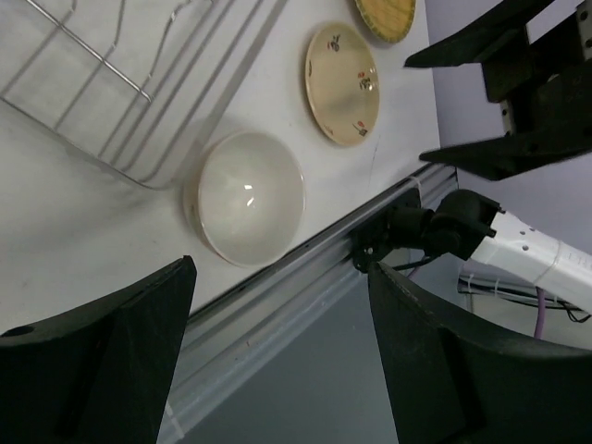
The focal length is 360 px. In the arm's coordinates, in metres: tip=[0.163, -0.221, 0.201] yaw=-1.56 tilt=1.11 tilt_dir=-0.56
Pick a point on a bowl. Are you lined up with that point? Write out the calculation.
Bowl: pixel (247, 210)
Going straight down, the gripper lands at: (107, 240)
Gap right in the picture ≈ 0.137 m
Gap up in the picture ≈ 0.026 m
Picture right, in the arm's axes = (cos(yaw), sin(yaw)) = (cos(-1.56), sin(-1.56)) = (0.011, -1.000)
Picture up, in the arm's axes = (-sin(yaw), cos(yaw)) = (1.000, 0.011)
Move = gap right × picture right + gap up × picture up = 0.137 × (0.011, -1.000) + 0.026 × (1.000, 0.011) = (0.028, -0.137) m
Target = tip + move = (0.163, -0.221) + (0.028, -0.137) = (0.191, -0.358) m
Length of the move = √(0.028² + (-0.137)²) = 0.140 m
Lined up (within 0.02 m)? 0.140 ≥ 0.02, so no
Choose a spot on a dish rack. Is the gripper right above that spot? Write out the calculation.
Dish rack: pixel (132, 80)
Going straight down, the gripper lands at: (107, 240)
Gap right in the picture ≈ 0.016 m
Gap up in the picture ≈ 0.127 m
Picture right, in the arm's axes = (cos(yaw), sin(yaw)) = (cos(-1.56), sin(-1.56)) = (0.011, -1.000)
Picture up, in the arm's axes = (-sin(yaw), cos(yaw)) = (1.000, 0.011)
Move = gap right × picture right + gap up × picture up = 0.016 × (0.011, -1.000) + 0.127 × (1.000, 0.011) = (0.127, -0.015) m
Target = tip + move = (0.163, -0.221) + (0.127, -0.015) = (0.290, -0.236) m
Length of the move = √(0.127² + (-0.015)²) = 0.128 m
Lined up (within 0.02 m)? 0.128 ≥ 0.02, so no
